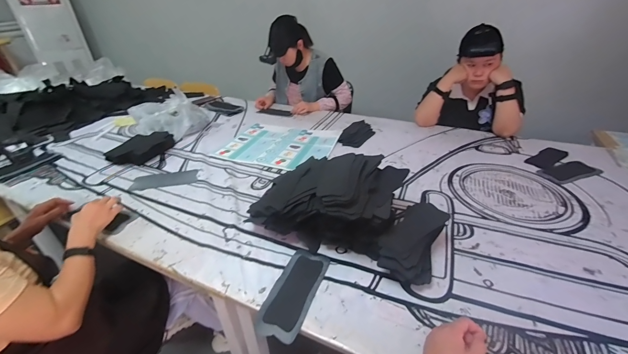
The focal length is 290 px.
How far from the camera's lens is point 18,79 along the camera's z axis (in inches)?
78.81

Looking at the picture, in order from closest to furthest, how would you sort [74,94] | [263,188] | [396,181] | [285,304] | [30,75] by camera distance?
[285,304] < [396,181] < [263,188] < [74,94] < [30,75]

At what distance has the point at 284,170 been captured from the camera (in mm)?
1123

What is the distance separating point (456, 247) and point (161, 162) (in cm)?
115.3

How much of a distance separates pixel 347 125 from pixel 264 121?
1.465 ft

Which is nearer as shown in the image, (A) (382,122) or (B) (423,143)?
(B) (423,143)

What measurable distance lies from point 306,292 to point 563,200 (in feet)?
3.105

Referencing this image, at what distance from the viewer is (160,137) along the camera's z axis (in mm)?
1280

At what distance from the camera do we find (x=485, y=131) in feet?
4.913

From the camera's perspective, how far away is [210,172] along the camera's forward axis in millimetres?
1126

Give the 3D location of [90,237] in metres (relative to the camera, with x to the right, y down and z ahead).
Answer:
(-0.590, 0.159, 0.764)

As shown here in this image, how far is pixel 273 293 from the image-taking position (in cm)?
66.8

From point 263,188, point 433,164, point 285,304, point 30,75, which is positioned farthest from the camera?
point 30,75

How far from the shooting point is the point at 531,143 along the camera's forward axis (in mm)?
1351

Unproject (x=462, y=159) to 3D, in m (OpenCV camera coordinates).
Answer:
(0.617, -0.074, 1.202)

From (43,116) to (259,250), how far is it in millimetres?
1653

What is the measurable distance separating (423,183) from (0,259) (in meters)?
1.165

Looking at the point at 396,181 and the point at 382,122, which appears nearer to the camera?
the point at 396,181

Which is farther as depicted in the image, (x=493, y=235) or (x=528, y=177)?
(x=528, y=177)

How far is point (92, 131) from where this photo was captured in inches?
61.10

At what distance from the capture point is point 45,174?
46.48 inches

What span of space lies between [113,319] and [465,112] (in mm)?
1737

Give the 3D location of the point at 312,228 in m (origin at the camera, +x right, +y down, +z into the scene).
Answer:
(-0.004, 0.132, 0.737)
